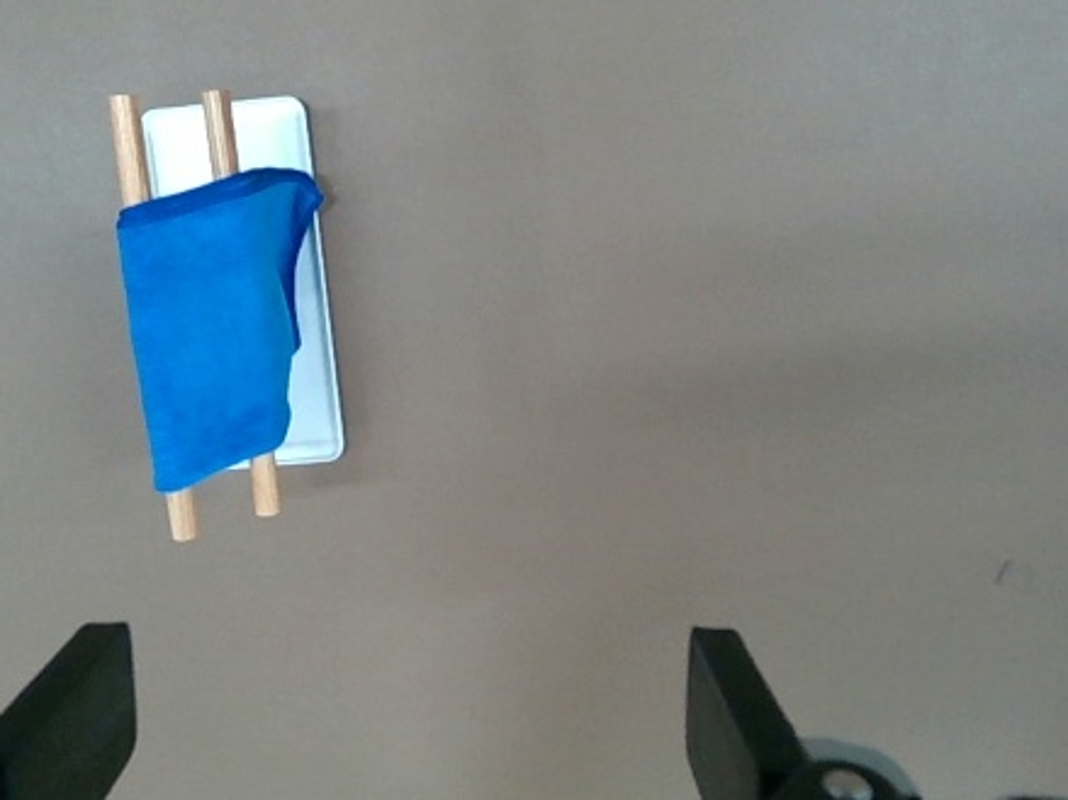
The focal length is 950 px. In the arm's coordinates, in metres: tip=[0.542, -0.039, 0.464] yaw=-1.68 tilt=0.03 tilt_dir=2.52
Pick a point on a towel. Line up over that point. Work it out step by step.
Towel: at (210, 251)
Spot straight below the gripper: (465, 343)
Offset right in the picture ≈ -0.131 m
Offset up in the picture ≈ 0.066 m
Picture right, in the arm's axes = (cos(yaw), sin(yaw)) = (cos(-1.68), sin(-1.68)) = (-0.109, -0.994)
Picture up, in the arm's axes = (-sin(yaw), cos(yaw)) = (0.994, -0.109)
Move = offset right × picture right + offset up × picture up = -0.131 × (-0.109, -0.994) + 0.066 × (0.994, -0.109) = (0.080, 0.123) m
Target = tip + move = (0.542, -0.039) + (0.080, 0.123) = (0.622, 0.084) m
Distance to move = √(0.080² + 0.123²) = 0.147 m
Already lined up (within 0.02 m)? 0.147 ≥ 0.02, so no
